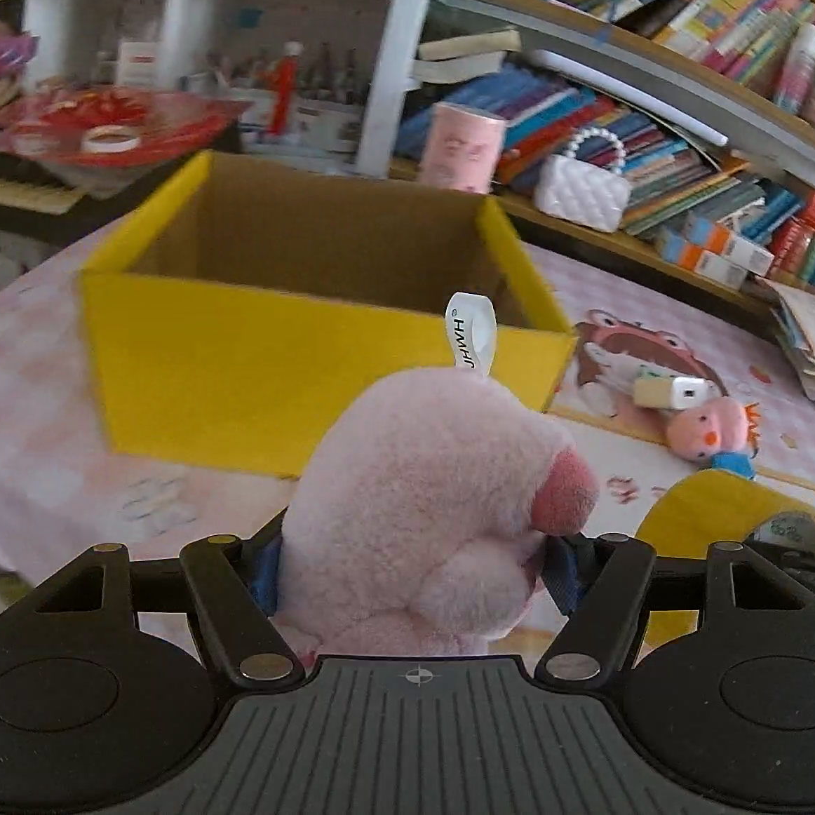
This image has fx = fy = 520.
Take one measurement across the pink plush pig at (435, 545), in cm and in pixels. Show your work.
Real span ~ 5.8 cm
Edge pixels: (309, 461), (527, 606)
Apparent span = sqrt((527 - 309)**2 + (606 - 461)**2) = 262 px
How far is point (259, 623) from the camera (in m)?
0.069
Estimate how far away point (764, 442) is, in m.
0.454
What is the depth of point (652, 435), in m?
0.412
